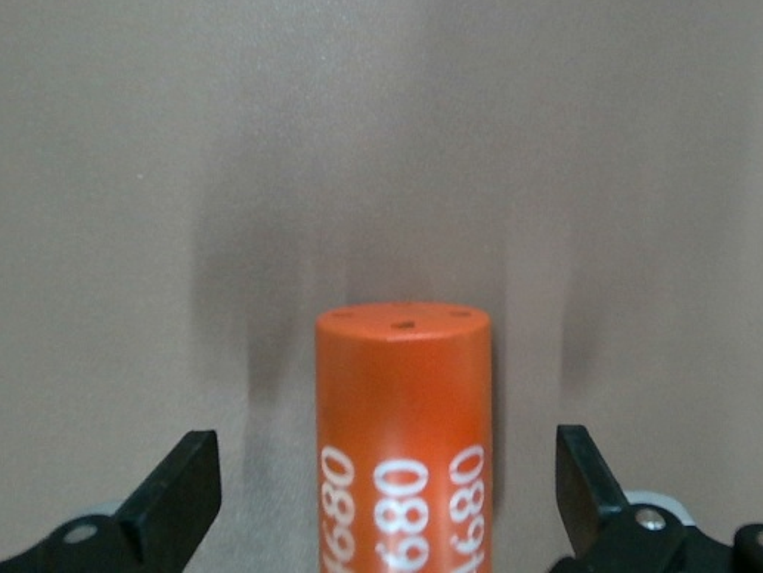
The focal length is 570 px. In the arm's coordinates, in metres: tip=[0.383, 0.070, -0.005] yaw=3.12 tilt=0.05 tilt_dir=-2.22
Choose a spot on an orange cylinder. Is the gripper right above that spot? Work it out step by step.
Orange cylinder: at (405, 440)
Going straight down, the gripper lands at: (390, 441)
Offset right in the image ≈ 0.005 m
Offset up in the image ≈ 0.014 m
Image right, in the arm's axes = (cos(yaw), sin(yaw)) = (cos(3.12), sin(3.12)) = (-1.000, 0.022)
Image up, in the arm's axes = (-sin(yaw), cos(yaw)) = (-0.022, -1.000)
Move = offset right · image right + offset up · image up = 0.005 · (-1.000, 0.022) + 0.014 · (-0.022, -1.000) = (-0.005, -0.014) m
Target = tip + move = (0.383, 0.070) + (-0.005, -0.014) = (0.378, 0.056) m
Distance to move = √((-0.005)² + (-0.014)²) = 0.015 m
Lined up (within 0.02 m)? 0.015 < 0.02, so yes
